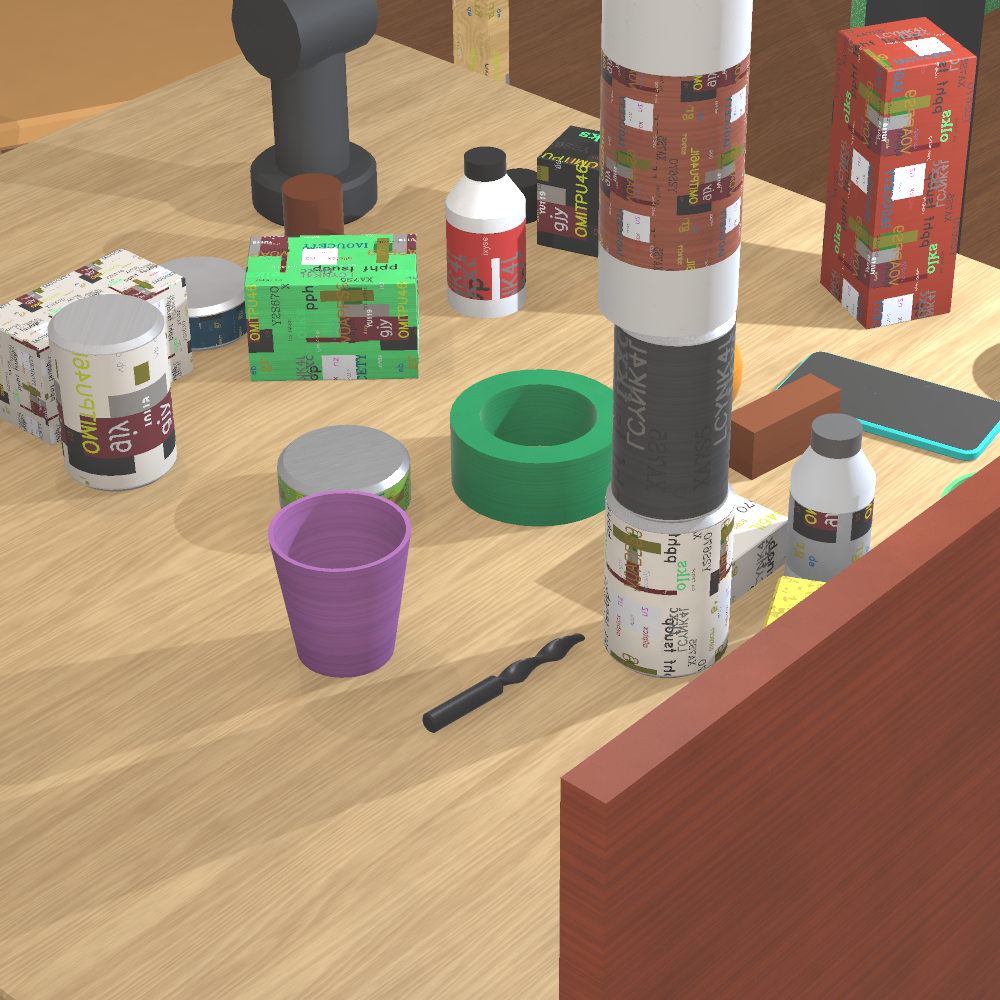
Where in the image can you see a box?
(896,170)

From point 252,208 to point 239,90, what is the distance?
22.1 centimetres

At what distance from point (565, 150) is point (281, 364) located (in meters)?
0.29

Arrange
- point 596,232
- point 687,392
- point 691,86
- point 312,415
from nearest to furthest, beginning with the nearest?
1. point 691,86
2. point 687,392
3. point 312,415
4. point 596,232

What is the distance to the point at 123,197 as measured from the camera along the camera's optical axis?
6.509ft

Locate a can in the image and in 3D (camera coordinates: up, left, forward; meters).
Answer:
[672, 422], at (0.042, -0.094, 1.365)

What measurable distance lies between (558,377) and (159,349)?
26.2 cm

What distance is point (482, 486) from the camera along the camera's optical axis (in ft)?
5.24

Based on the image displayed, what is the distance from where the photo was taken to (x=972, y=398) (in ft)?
5.60

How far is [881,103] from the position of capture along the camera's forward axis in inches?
67.21

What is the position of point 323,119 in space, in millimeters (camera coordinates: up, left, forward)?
(288, 134, 1905)

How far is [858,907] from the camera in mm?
1013

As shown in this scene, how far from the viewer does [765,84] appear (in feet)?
12.36

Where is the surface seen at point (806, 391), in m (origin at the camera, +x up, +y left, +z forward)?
(0.072, -0.203, 1.663)

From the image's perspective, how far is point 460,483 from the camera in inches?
63.67

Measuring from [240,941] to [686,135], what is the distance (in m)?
0.47

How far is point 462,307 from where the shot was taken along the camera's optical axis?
1.82 meters

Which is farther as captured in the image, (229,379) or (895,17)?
(895,17)

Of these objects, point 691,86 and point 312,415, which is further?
point 312,415
